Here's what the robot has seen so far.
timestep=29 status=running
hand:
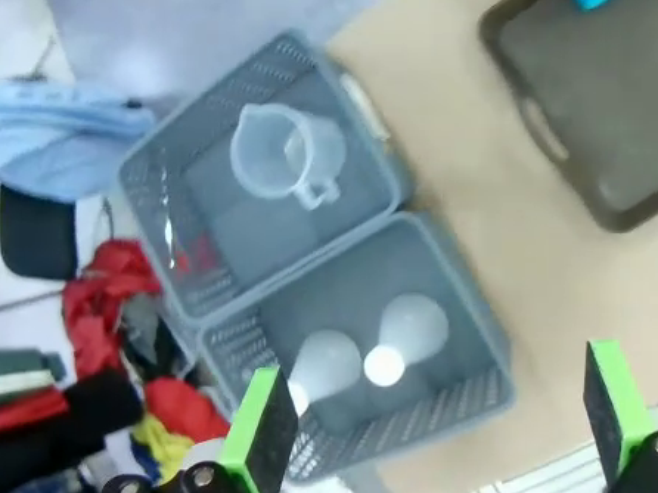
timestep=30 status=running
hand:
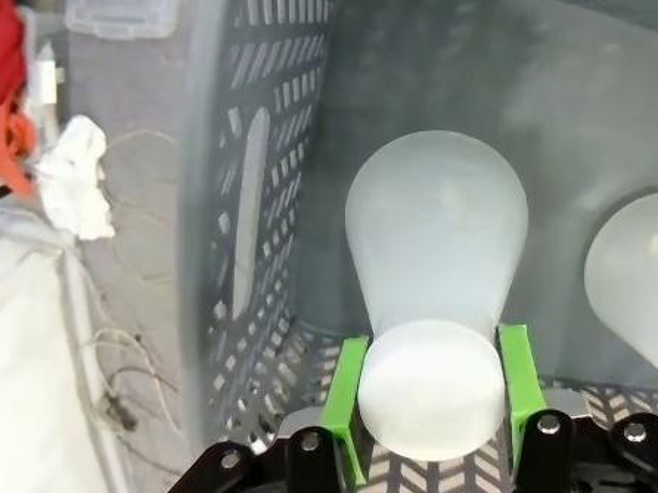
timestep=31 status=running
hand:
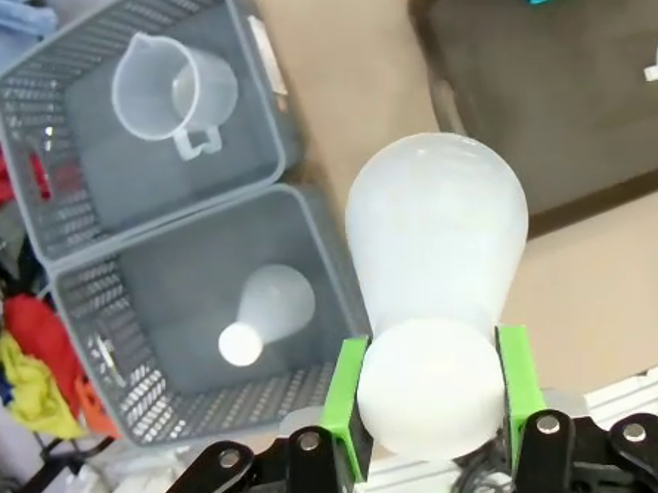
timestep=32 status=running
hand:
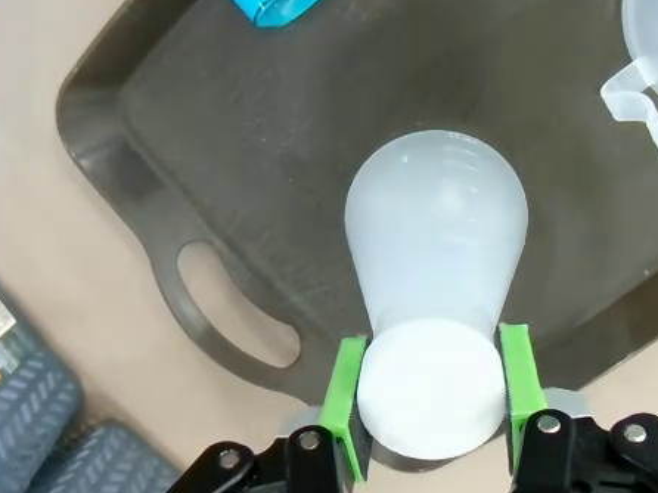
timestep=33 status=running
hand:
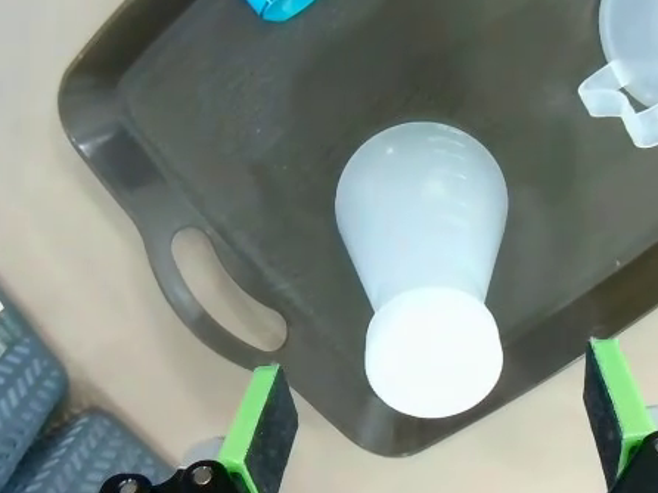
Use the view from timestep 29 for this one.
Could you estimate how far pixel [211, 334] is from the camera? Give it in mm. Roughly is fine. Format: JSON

{"value_mm": 633}

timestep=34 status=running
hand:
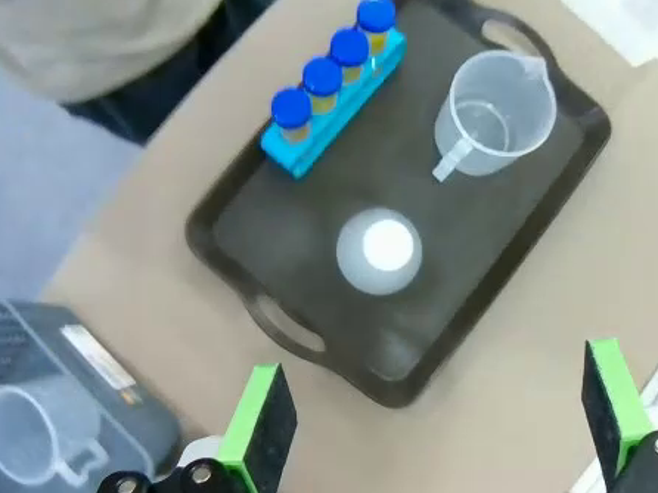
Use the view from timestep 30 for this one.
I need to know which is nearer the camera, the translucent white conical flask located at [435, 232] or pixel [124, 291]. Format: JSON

{"value": "translucent white conical flask located at [435, 232]"}

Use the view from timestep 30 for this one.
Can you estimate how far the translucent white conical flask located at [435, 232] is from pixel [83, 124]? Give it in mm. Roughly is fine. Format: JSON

{"value_mm": 1252}

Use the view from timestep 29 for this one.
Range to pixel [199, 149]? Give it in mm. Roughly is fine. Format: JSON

{"value_mm": 704}

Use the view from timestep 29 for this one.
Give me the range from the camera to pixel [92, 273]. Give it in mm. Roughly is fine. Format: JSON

{"value_mm": 1678}

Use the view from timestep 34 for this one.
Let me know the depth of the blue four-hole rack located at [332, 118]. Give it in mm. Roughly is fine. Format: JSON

{"value_mm": 494}

